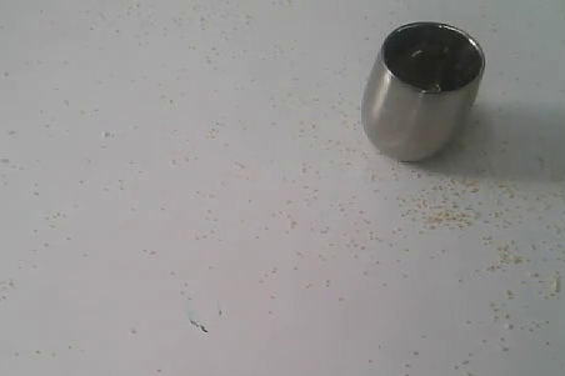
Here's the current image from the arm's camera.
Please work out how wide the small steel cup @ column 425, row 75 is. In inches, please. 2.7
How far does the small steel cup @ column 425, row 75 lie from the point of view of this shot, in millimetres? 448
